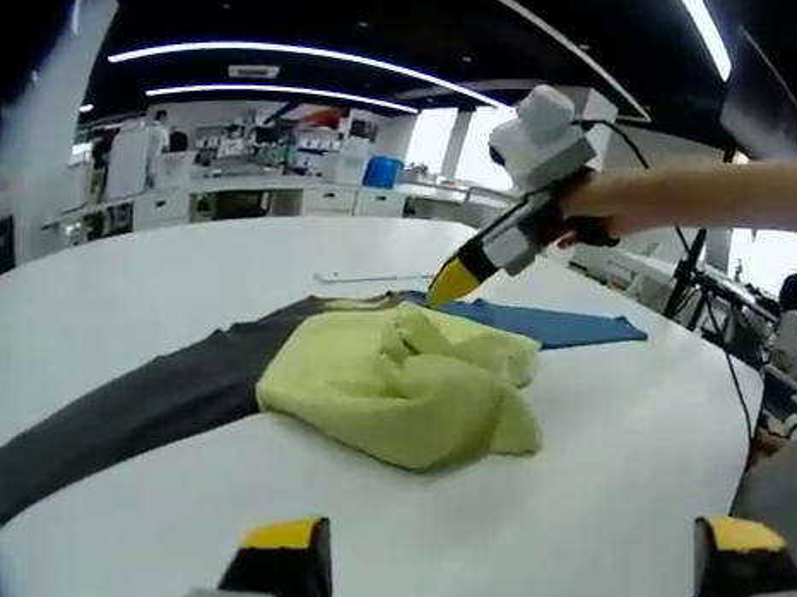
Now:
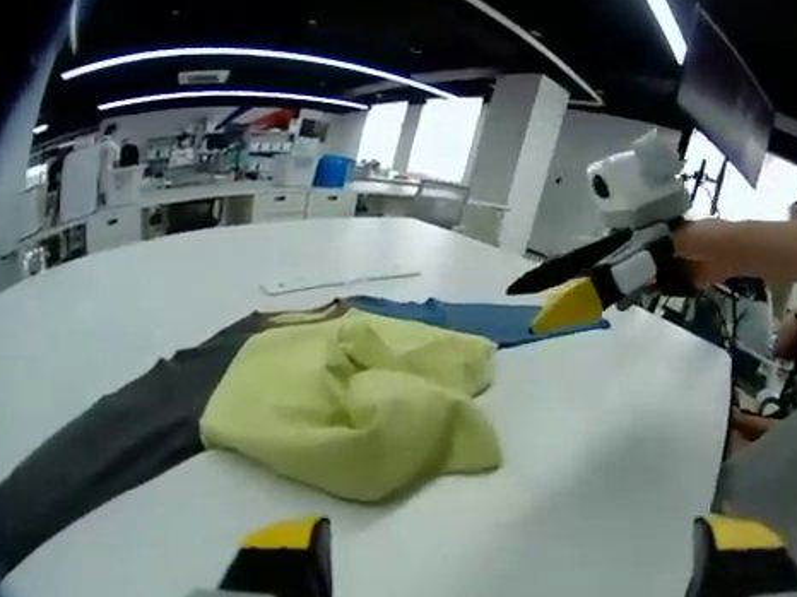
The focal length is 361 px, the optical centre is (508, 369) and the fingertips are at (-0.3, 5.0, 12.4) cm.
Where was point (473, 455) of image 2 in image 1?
[513, 439]
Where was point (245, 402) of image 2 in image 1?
[301, 374]
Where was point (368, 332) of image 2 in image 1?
[423, 321]
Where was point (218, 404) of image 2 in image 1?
[274, 373]
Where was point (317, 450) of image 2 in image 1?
[370, 419]
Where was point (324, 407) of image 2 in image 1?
[378, 383]
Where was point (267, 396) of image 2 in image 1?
[323, 370]
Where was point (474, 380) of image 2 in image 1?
[519, 373]
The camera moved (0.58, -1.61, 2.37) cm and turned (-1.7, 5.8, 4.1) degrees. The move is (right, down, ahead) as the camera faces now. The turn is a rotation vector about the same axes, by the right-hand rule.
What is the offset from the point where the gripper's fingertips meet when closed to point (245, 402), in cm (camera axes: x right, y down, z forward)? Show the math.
Same point in image 1: (301, 374)
Lens distortion: too large to triangulate
Depth ≈ 23.3 cm
Right of the camera ≈ -21.1 cm
Down from the camera ≈ 2.7 cm
Offset = (right, down, depth) - fingertips = (-21.1, 2.7, 23.3) - (-0.3, 5.0, 12.4) = (-20.8, -2.3, 10.9) cm
Is that point where the fingertips would close? no
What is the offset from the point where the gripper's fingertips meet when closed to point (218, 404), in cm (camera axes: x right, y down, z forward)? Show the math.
Same point in image 1: (274, 373)
Lens distortion: too large to triangulate
Depth ≈ 22.0 cm
Right of the camera ≈ -23.4 cm
Down from the camera ≈ 2.9 cm
Offset = (right, down, depth) - fingertips = (-23.4, 2.9, 22.0) - (-0.3, 5.0, 12.4) = (-23.1, -2.1, 9.6) cm
Is that point where the fingertips would close? no
